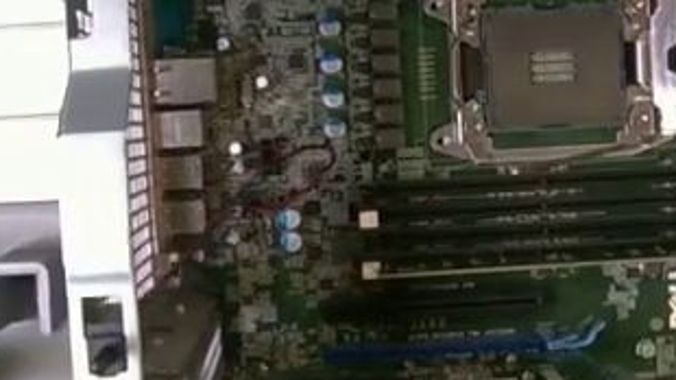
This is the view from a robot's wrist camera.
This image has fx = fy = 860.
distance from camera to the motherboard at 517,123 (centimetres)	35.5
gripper opening for the square chip at 552,60 (centimetres)	5.7
